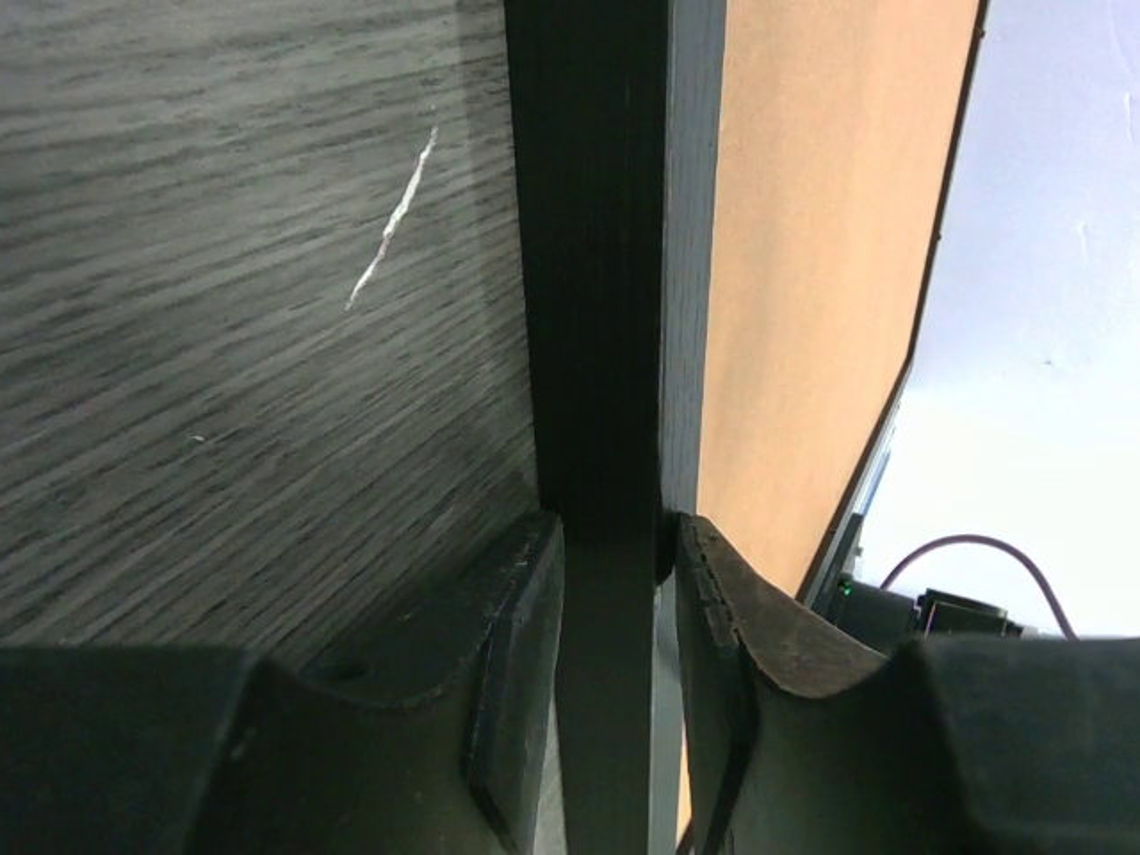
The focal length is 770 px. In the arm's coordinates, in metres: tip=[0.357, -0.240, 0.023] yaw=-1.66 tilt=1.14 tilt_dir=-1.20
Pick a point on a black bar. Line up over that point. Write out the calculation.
Black bar: at (615, 63)
Where the gripper would land: (610, 524)
Error right in the image ≈ -0.008 m
Error up in the image ≈ 0.081 m
Image right, in the arm's axes = (cos(yaw), sin(yaw)) = (cos(-1.66), sin(-1.66)) = (-0.089, -0.996)
Image up, in the arm's axes = (-sin(yaw), cos(yaw)) = (0.996, -0.089)
Move = error right × image right + error up × image up = -0.008 × (-0.089, -0.996) + 0.081 × (0.996, -0.089) = (0.081, 0.001) m
Target = tip + move = (0.357, -0.240) + (0.081, 0.001) = (0.438, -0.239) m
Length of the move = √(0.081² + 0.001²) = 0.081 m
Lined up already (within 0.02 m)? 0.081 ≥ 0.02, so no
